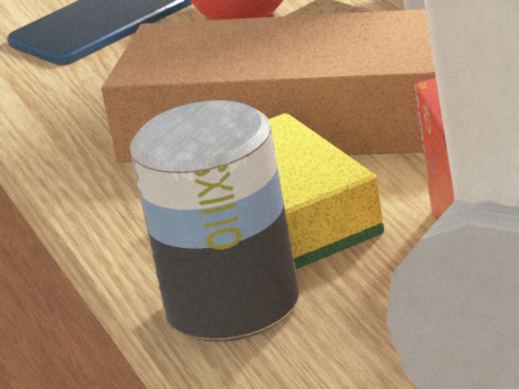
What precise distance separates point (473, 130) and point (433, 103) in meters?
0.327

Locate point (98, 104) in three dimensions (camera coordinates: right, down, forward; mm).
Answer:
(-107, -60, 1373)

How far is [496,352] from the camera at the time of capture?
809 millimetres

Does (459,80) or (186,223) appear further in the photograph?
(186,223)

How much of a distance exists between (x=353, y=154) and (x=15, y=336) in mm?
1577

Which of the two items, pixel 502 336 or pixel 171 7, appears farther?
pixel 171 7

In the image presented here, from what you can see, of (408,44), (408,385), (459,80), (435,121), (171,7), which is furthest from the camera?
(171,7)

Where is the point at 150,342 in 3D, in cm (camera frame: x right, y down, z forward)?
(-5.8, 7.9, 110.3)

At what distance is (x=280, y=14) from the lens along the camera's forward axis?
1455mm

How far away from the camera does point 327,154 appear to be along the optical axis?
117.7 cm

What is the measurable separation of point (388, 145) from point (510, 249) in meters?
0.467

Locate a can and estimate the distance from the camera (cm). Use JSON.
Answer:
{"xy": [216, 220], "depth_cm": 105.2}

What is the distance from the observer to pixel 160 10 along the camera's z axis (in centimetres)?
147.8

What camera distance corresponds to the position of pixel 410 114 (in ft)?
4.037

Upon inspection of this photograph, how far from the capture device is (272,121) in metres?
1.225

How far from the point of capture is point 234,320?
1081 mm

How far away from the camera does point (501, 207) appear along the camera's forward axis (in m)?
0.792

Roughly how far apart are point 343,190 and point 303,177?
28mm
